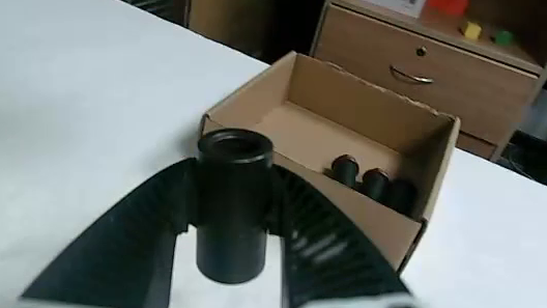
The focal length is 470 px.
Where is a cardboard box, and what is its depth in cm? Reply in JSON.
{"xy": [318, 113], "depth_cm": 43.5}
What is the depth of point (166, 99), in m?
0.408
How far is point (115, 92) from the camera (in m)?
0.398
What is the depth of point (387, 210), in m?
0.267
